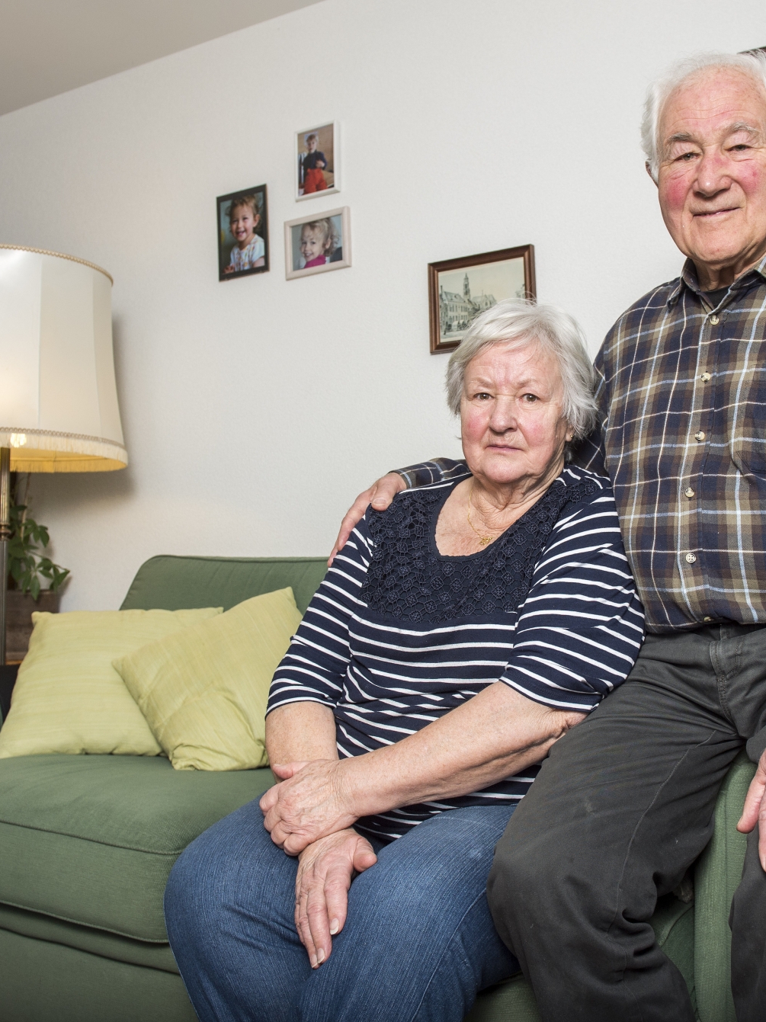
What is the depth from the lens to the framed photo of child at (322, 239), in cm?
261.9
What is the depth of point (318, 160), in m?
2.621
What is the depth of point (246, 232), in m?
2.740
